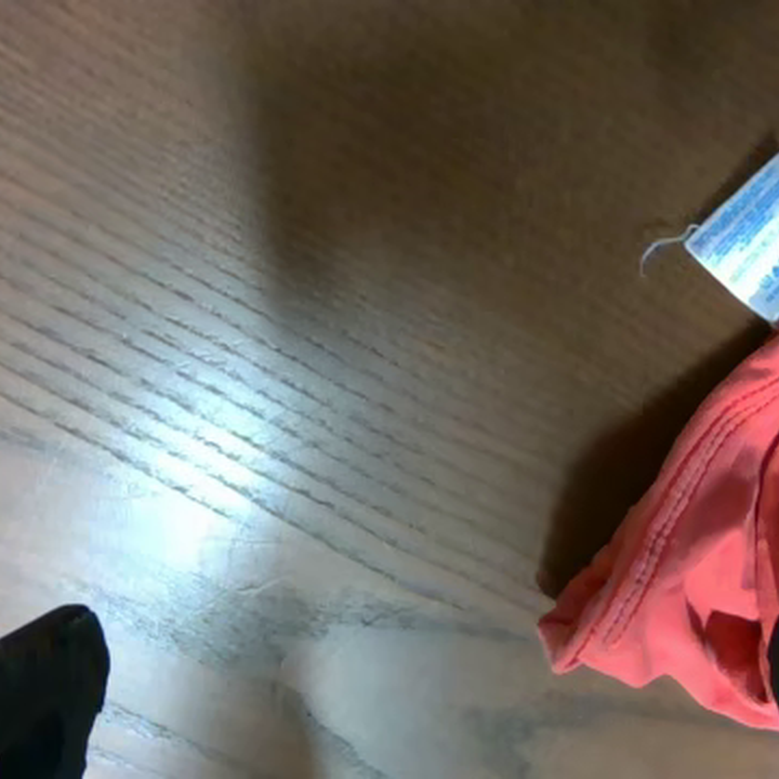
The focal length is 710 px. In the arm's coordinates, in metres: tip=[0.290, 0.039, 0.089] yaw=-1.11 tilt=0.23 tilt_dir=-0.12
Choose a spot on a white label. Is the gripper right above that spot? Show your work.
White label: pixel (769, 241)
Spot straight below the gripper: (391, 417)
Error right in the image ≈ 0.102 m
Error up in the image ≈ 0.048 m
Image right, in the arm's axes = (cos(yaw), sin(yaw)) = (cos(-1.11), sin(-1.11)) = (0.445, -0.896)
Image up, in the arm's axes = (-sin(yaw), cos(yaw)) = (0.896, 0.445)
Move = error right * image right + error up * image up = 0.102 * (0.445, -0.896) + 0.048 * (0.896, 0.445) = (0.088, -0.070) m
Goal = tip + move = (0.290, 0.039) + (0.088, -0.070) = (0.378, -0.031) m
Length of the move = sqrt(0.088^2 + (-0.070)^2) = 0.112 m
Lined up (within 0.02 m)? 0.112 >= 0.02, so no
